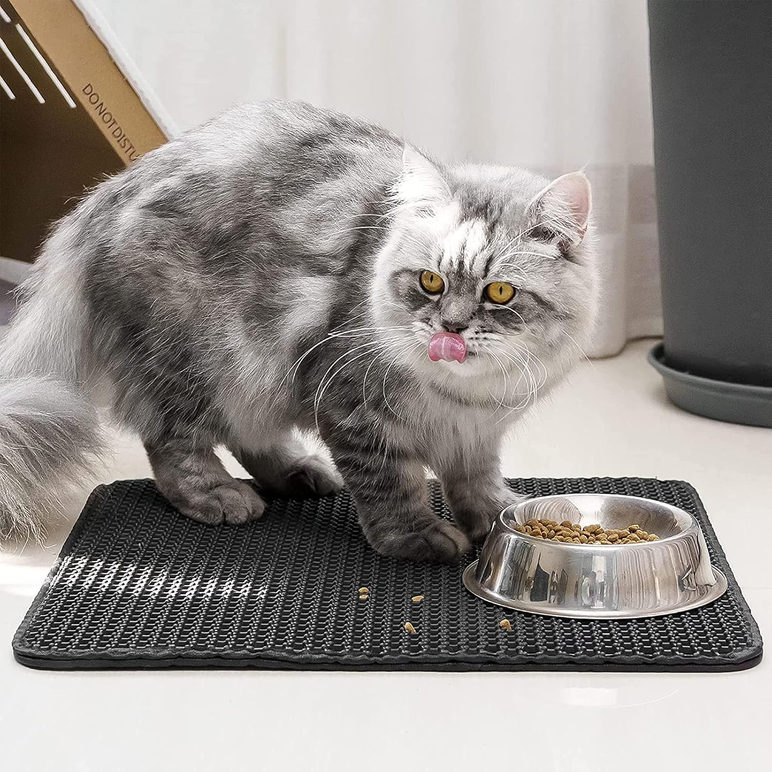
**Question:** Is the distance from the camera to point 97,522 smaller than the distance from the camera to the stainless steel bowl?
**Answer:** nope

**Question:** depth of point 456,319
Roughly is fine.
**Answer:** The camera is 108 cm from point 456,319.

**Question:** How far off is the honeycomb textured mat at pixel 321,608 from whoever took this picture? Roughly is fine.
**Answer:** Somewhere near 110 cm.

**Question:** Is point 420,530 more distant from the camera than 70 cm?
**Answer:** yep

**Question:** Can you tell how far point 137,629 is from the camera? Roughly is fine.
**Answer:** About 107 cm.

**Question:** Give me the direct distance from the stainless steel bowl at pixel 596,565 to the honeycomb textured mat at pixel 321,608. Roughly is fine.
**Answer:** Best guess: 18 cm.

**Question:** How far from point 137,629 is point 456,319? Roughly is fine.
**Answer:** Around 28 cm, point to point.

